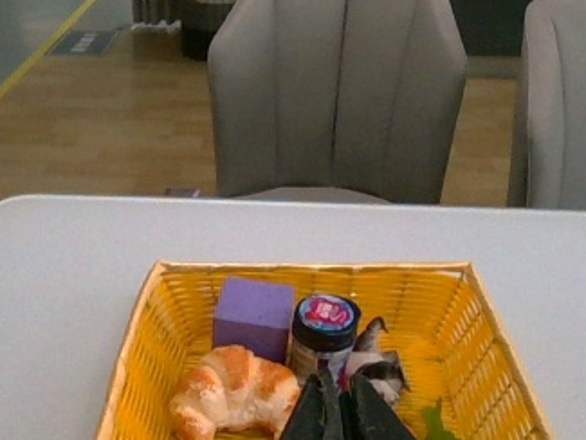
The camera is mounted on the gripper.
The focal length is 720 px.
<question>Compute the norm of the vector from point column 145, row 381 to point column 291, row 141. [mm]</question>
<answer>905 mm</answer>
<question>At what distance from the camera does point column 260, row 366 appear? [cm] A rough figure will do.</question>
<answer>51 cm</answer>
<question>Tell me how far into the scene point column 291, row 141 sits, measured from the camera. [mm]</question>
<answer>1366 mm</answer>
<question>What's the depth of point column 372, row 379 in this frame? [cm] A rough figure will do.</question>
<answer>53 cm</answer>
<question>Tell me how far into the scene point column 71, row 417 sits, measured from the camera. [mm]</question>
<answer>539 mm</answer>
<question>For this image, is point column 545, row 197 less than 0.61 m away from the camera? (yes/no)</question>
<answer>no</answer>
